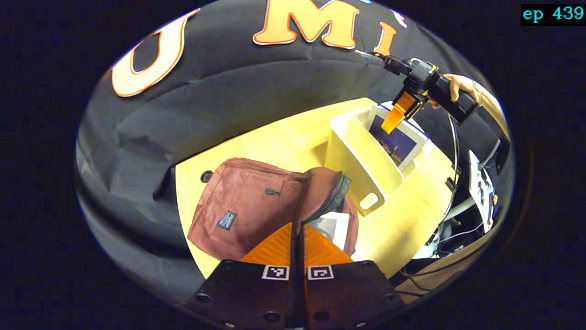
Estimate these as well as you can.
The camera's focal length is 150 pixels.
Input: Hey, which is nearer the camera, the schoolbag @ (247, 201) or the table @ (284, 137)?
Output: schoolbag
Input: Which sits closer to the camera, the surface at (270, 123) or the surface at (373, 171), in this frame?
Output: surface at (373, 171)
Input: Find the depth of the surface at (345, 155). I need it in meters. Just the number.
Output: 0.340
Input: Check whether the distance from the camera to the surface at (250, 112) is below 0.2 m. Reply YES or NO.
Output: NO.
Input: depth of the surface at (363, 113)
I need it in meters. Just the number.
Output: 0.369
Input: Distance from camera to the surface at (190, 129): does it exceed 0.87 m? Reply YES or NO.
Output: NO.
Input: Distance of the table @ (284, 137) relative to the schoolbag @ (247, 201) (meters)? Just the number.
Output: 0.349
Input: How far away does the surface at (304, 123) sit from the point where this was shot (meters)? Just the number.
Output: 0.629
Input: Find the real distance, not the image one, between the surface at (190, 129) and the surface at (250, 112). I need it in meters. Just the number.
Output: 0.227
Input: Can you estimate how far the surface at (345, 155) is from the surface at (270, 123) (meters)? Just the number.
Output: 0.414
